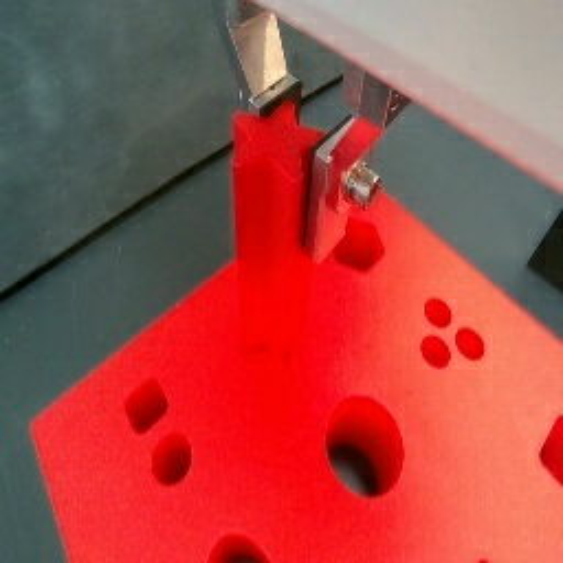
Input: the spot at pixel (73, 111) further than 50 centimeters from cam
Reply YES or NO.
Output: NO
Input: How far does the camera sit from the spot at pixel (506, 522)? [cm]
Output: Close to 14.2 centimeters.
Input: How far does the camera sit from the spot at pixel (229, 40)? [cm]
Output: Around 11.7 centimeters.
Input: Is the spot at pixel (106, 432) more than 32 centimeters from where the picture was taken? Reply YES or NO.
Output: NO
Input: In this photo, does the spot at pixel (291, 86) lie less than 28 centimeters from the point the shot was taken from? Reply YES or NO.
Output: YES
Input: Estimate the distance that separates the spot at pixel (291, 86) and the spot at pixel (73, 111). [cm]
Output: That's roughly 22.9 centimeters.
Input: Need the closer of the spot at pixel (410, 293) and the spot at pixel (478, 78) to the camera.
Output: The spot at pixel (478, 78) is closer to the camera.
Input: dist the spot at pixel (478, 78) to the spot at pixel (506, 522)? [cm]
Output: The distance is about 14.3 centimeters.
